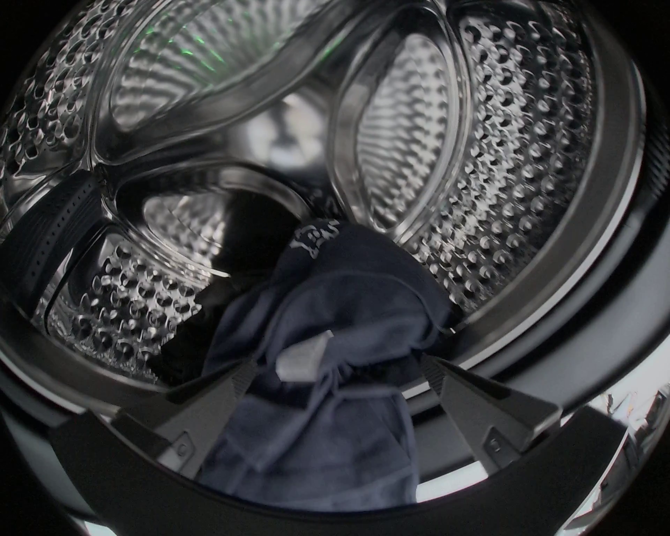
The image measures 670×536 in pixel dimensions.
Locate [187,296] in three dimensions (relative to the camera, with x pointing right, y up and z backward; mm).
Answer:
(-216, -44, -218)

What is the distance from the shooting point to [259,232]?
22.8 cm

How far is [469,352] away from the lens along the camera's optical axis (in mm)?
113

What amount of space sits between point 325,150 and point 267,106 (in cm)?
6.9

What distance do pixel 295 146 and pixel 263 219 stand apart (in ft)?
0.315

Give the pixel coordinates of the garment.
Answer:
(349, 329)

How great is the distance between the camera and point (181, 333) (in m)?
0.166

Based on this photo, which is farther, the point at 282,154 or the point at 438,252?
the point at 438,252

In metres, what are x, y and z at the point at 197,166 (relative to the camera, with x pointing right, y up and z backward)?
(-0.139, 0.102, -0.141)

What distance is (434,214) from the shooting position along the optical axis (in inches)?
10.85

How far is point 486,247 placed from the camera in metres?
0.195

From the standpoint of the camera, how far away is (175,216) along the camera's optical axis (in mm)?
186

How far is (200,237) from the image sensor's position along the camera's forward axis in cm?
22.5

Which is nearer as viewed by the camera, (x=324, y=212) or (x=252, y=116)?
(x=252, y=116)

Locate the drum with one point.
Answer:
(488, 139)

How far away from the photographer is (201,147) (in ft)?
0.423

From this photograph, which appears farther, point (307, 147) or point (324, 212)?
point (324, 212)

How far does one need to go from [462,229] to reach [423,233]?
0.238ft

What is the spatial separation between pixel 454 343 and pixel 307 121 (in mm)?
234
